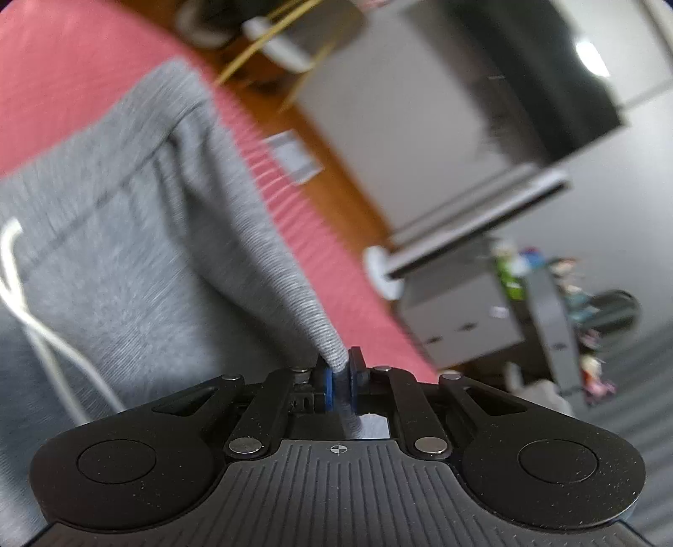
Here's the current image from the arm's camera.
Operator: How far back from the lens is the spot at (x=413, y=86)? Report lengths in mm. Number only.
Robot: 1260
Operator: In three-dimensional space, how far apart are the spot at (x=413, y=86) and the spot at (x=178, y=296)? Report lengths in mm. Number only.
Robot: 1514
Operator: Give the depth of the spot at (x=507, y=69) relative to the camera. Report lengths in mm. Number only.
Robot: 1007
